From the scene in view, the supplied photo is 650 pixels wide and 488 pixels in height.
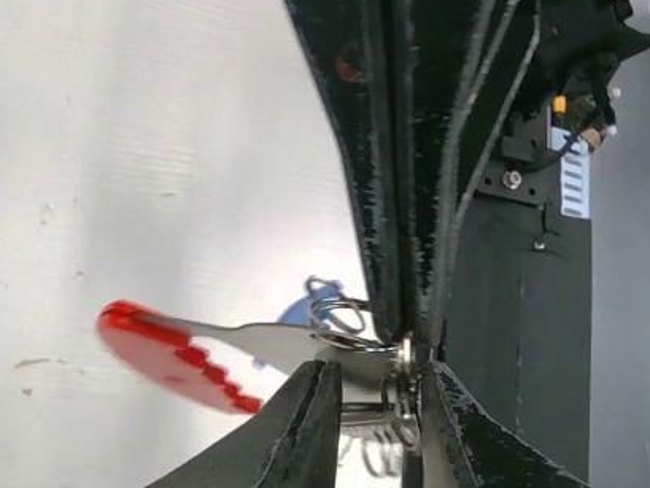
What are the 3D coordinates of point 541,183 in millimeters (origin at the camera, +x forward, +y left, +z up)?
(535, -171, 47)

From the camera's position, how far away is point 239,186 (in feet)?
1.51

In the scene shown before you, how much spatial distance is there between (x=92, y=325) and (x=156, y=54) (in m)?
0.18

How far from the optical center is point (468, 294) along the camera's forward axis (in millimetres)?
499

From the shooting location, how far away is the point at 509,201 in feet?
1.73

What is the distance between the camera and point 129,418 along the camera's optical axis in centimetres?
40.8

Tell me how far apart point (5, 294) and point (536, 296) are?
0.36 m

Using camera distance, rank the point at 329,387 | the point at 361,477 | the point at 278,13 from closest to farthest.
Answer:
1. the point at 329,387
2. the point at 361,477
3. the point at 278,13

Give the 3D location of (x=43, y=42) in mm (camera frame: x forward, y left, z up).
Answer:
(442, 169, 121)

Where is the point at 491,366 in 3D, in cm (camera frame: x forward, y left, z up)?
(49.1, -12.2, -8.9)

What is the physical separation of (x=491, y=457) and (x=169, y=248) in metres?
0.37

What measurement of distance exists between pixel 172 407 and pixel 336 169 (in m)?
0.19

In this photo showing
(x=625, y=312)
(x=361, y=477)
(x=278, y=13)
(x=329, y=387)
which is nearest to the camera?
(x=329, y=387)

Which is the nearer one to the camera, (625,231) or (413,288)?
(413,288)

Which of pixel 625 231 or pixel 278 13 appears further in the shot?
pixel 625 231

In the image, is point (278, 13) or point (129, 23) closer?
point (129, 23)

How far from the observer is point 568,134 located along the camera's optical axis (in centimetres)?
55.7

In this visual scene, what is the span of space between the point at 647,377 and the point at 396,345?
47.7 cm

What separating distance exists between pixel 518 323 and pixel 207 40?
29.6 cm

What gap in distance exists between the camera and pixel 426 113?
0.11 metres

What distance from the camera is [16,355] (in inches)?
15.64

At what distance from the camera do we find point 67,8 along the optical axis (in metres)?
0.45

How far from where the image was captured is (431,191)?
11.9 cm
